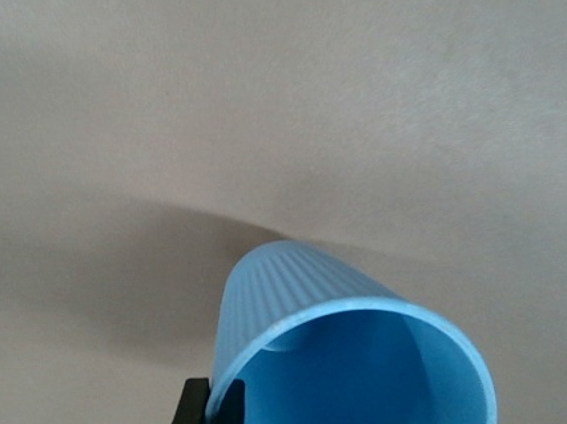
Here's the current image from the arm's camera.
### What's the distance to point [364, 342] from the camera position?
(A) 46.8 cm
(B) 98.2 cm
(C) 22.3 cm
C

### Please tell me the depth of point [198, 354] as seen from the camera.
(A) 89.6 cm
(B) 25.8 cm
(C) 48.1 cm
B

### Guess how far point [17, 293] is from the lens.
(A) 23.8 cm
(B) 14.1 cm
A

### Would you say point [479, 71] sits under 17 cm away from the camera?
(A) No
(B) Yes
A

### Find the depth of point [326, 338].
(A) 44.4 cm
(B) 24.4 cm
B

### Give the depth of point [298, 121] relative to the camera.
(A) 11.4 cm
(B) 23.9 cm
B

